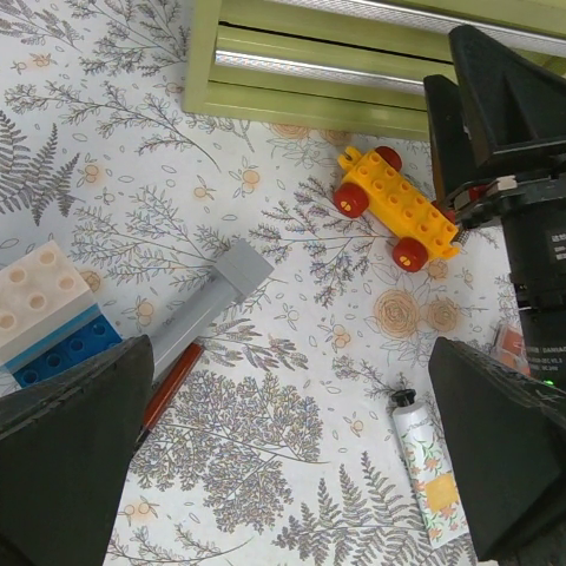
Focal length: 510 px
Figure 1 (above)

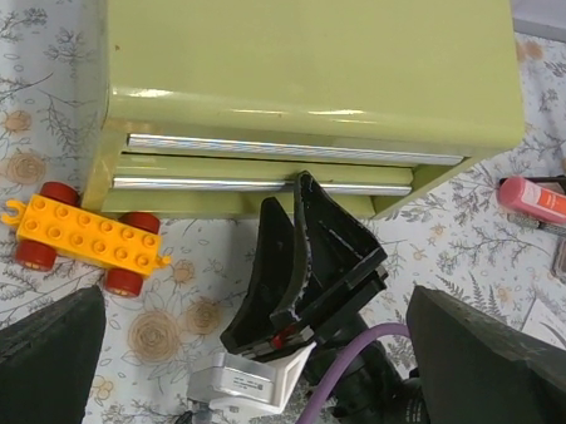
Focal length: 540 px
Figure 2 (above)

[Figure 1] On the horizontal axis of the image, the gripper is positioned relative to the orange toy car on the left.
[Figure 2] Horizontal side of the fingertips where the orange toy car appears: left
